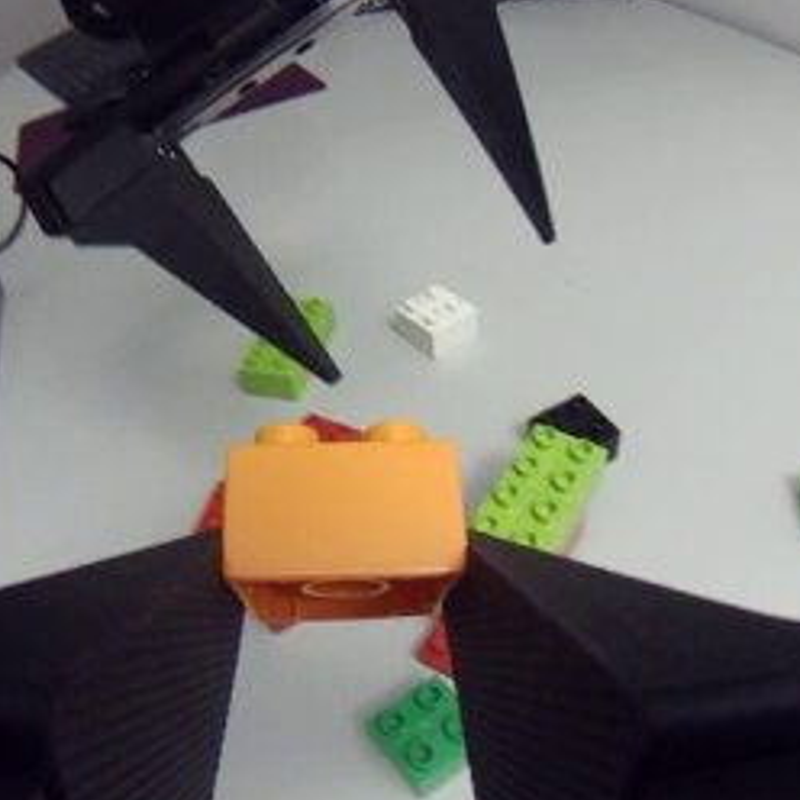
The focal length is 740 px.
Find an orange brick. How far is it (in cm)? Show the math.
Pixel: (343, 508)
Opposite edges: (221, 531), (462, 506)
Apparent size = √((462 − 221)² + (531 − 506)²) = 242 px
Physical size ≈ 3.3 cm
Depth = focal length × physical size ÷ apparent size = 740 × 3.3 ÷ 242 = 10.1 cm
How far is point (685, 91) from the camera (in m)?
0.637
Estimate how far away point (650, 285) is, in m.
0.418
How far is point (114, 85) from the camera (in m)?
0.814
